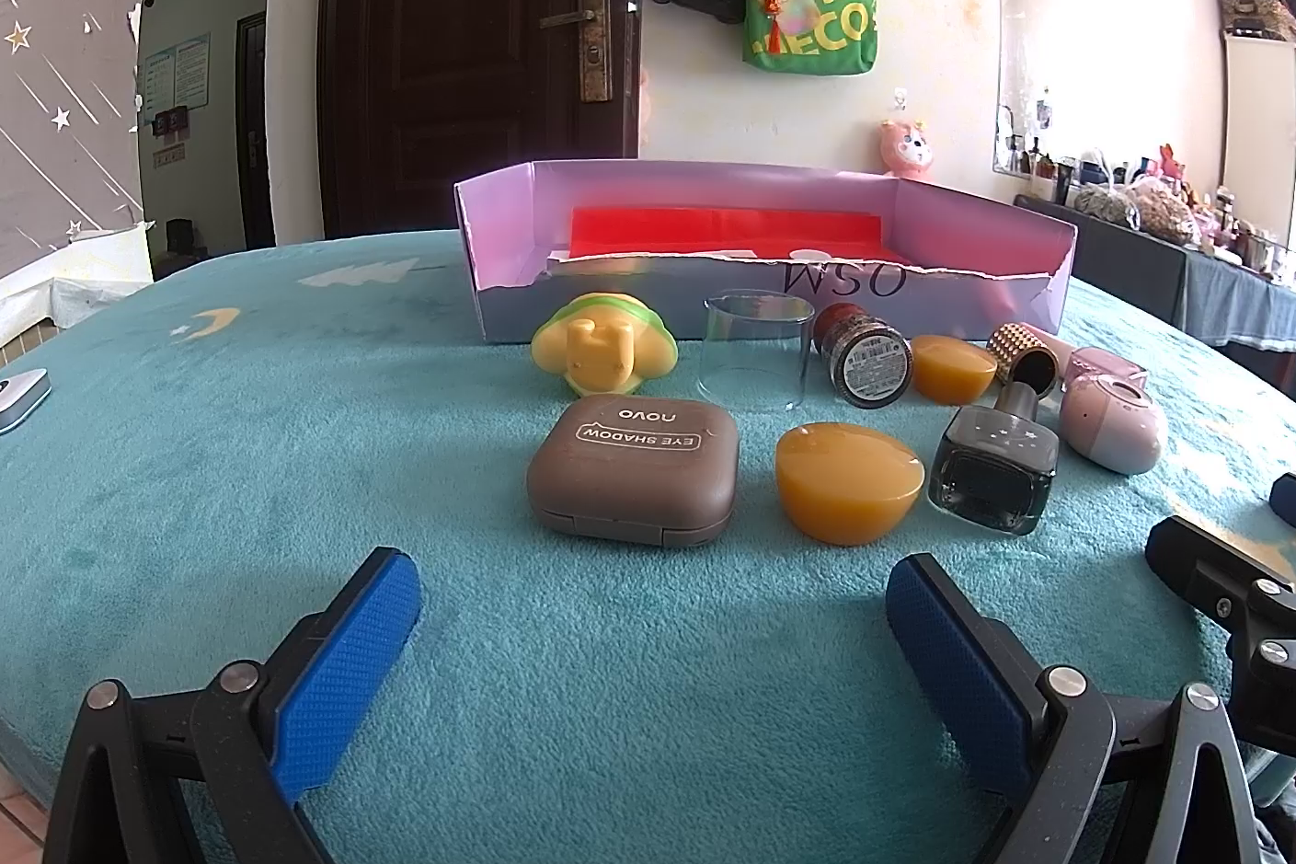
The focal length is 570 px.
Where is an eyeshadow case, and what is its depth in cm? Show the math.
Position in the image: (633, 474)
Edge pixels: (532, 460), (736, 479)
Size in pixels = sqrt((736 - 532)^2 + (479 - 460)^2) = 205 px
Real size ≈ 4.6 cm
Distance = focal length * real size / size in pixels = 570 * 4.6 / 205 = 12.8 cm
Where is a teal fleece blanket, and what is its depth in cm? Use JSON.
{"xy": [196, 454], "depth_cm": 14.7}
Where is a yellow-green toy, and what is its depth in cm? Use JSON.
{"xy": [605, 352], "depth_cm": 17.0}
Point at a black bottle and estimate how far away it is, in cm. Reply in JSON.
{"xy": [996, 467], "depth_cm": 12.1}
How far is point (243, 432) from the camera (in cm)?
16.1
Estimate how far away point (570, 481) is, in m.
0.121
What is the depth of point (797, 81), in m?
1.192
